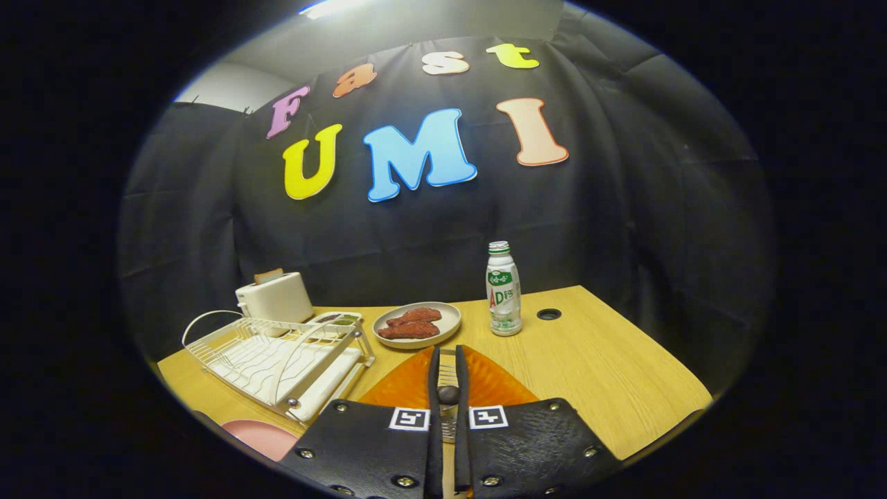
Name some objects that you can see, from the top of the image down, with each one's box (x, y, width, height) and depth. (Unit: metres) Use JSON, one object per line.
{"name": "orange letter", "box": [496, 98, 73, 68], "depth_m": 0.561}
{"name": "blue letter", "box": [363, 108, 114, 94], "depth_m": 0.600}
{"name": "yellow letter", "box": [283, 124, 59, 76], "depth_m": 0.689}
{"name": "white green bottle", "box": [486, 241, 36, 95], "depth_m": 0.382}
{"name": "white toaster", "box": [236, 272, 78, 51], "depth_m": 0.515}
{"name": "white plate", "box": [372, 301, 89, 48], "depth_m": 0.491}
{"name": "brown fried chicken drumstick", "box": [386, 307, 55, 20], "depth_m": 0.529}
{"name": "brown fried chicken drumstick", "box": [378, 321, 62, 19], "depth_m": 0.453}

